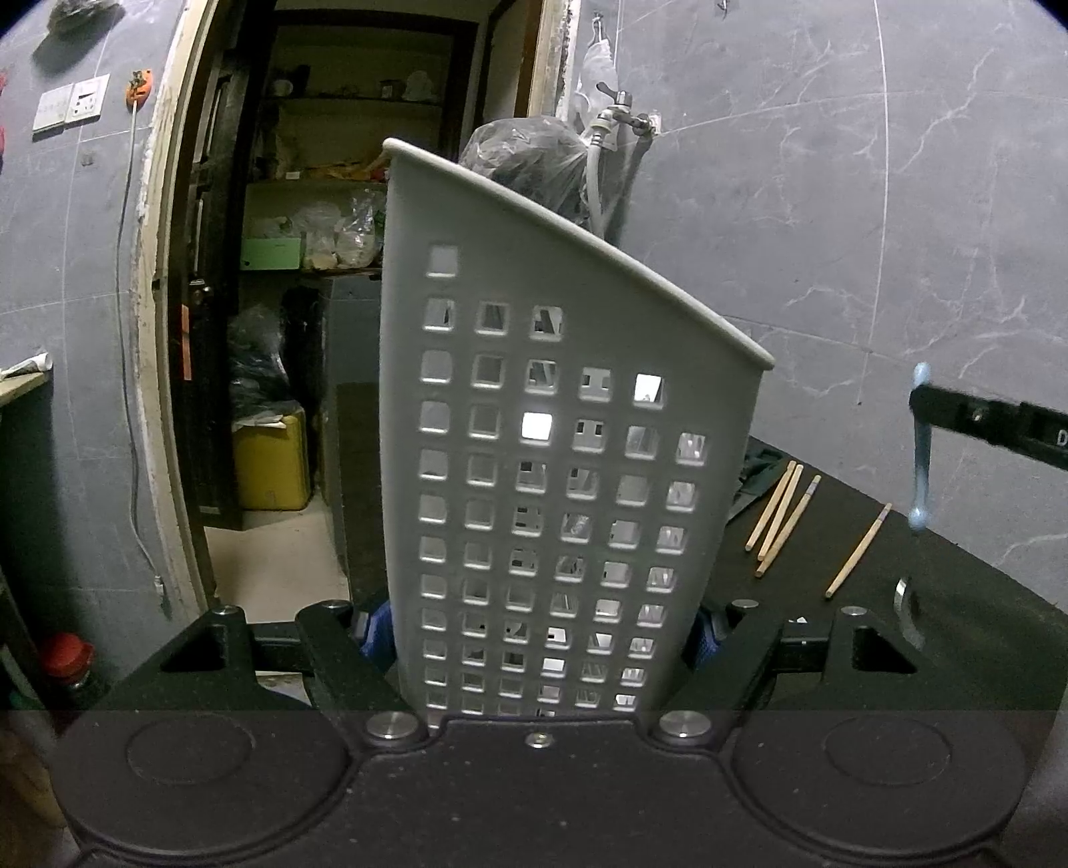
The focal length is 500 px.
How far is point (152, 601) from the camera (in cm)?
81.1
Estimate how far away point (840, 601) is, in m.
0.256
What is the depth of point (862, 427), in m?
0.447
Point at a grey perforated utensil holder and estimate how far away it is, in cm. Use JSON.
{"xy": [569, 408], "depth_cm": 8.2}
